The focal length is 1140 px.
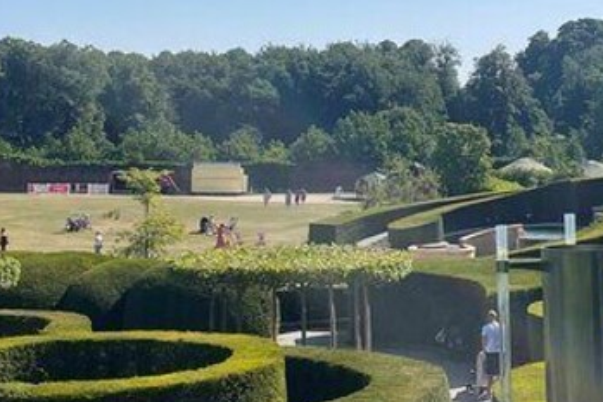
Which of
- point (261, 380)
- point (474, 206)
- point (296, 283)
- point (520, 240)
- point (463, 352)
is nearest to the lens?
point (261, 380)

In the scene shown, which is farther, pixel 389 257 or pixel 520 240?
pixel 520 240

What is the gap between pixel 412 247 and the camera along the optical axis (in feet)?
120

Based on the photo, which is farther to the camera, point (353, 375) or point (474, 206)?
point (474, 206)

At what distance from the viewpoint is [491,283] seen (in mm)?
22740

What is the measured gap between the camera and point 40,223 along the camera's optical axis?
51988 mm

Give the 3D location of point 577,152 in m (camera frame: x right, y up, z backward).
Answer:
(18.99, 3.31, -77.91)

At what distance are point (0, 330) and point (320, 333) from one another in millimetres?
8459

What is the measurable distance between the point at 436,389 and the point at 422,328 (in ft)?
38.8

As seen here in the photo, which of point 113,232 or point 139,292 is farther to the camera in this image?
point 113,232

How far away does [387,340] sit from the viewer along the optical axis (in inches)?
1013

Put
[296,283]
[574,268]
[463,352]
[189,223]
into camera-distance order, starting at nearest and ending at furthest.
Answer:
1. [574,268]
2. [296,283]
3. [463,352]
4. [189,223]

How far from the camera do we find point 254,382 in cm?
1375

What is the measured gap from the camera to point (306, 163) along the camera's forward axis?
80.0 m

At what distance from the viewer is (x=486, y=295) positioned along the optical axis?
21939 millimetres

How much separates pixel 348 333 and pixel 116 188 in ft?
172

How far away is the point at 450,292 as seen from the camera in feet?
79.2

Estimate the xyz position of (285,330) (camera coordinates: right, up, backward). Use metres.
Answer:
(-0.38, -3.17, -27.76)

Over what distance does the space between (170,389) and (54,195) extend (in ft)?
186

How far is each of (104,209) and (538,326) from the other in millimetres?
42348

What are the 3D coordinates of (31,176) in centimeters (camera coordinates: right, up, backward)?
(-1796, 155, -7732)

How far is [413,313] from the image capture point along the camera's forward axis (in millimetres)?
25424

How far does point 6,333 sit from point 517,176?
4326 cm
